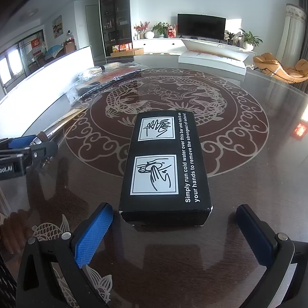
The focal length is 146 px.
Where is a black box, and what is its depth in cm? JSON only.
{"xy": [165, 166], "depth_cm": 10.0}
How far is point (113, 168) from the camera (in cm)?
14.0
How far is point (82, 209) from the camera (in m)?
0.113
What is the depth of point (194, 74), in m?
0.303
